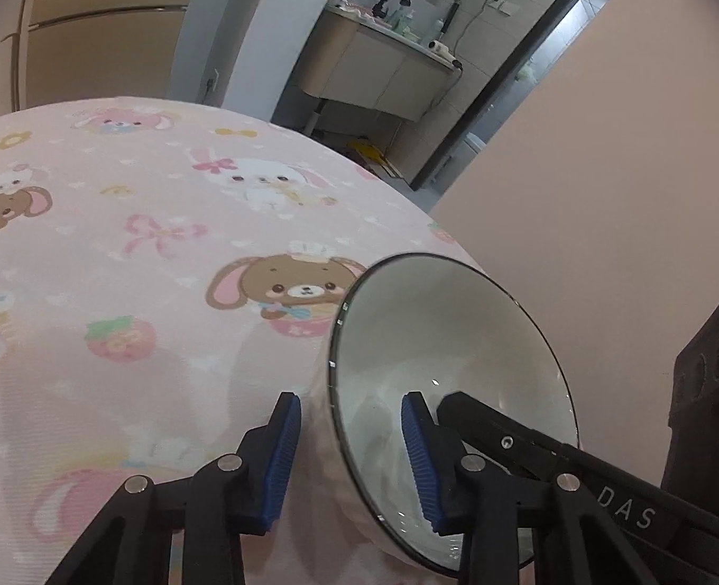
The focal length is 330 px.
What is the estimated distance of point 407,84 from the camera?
4.480ft

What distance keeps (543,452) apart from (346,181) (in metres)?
0.227

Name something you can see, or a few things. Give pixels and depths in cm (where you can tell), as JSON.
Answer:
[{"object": "pink wall", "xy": [616, 172]}, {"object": "bathroom counter", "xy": [388, 61], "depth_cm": 118.5}, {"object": "pink cartoon tablecloth", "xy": [113, 278], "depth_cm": 11.6}, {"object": "white bowl", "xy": [457, 342], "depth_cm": 14.1}]

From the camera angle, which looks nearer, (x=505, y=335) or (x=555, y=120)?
(x=505, y=335)

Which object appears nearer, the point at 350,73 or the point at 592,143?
the point at 592,143

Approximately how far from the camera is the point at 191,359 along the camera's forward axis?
0.116 metres

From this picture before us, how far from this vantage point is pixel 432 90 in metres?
1.458

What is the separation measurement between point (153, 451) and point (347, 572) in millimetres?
87

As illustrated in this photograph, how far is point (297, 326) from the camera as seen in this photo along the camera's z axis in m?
0.150

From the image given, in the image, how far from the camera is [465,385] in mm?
141

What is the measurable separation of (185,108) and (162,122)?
0.035 m

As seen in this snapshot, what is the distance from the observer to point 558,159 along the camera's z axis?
29.5cm

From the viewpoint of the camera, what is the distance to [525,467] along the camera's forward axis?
0.101 metres

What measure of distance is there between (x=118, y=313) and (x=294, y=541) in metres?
0.116

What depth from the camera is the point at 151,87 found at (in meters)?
0.737

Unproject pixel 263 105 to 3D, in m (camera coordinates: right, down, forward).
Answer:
(-0.387, -0.779, 1.137)

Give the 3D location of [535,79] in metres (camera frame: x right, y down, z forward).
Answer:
(1.559, -1.916, 2.105)
